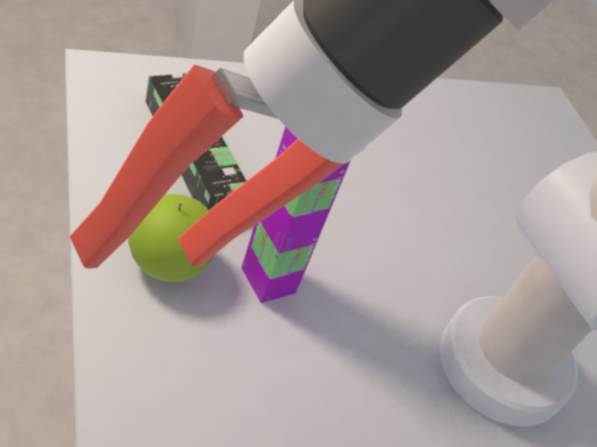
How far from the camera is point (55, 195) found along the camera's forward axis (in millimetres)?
1612

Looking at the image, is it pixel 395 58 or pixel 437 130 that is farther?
pixel 437 130

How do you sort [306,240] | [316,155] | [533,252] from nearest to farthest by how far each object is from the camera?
[316,155] < [306,240] < [533,252]

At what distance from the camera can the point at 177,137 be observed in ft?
0.96

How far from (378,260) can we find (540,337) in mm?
208

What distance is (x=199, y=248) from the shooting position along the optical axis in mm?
404

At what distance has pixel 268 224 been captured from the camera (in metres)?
0.68

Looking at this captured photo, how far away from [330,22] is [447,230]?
60.3 cm

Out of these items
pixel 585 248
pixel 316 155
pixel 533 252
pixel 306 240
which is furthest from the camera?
pixel 533 252

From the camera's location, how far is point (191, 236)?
1.336ft

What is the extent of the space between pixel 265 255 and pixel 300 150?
12.64 inches

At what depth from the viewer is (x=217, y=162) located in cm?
78.7

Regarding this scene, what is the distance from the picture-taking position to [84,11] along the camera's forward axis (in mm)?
2083

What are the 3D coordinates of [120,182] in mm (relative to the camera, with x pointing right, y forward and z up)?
(-76, 322, 18)

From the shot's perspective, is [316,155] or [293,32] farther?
[316,155]

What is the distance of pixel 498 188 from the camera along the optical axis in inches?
37.09

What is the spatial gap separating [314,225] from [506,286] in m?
0.28

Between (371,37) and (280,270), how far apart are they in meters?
0.43

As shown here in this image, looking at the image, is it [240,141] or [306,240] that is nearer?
[306,240]

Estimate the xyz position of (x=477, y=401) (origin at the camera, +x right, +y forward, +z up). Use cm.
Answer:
(16.6, 69.5, -16.6)

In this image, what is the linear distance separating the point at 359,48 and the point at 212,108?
6.1 centimetres

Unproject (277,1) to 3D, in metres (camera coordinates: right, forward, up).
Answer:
(-0.067, 2.376, 0.707)

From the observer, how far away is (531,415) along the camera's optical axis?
68.7cm
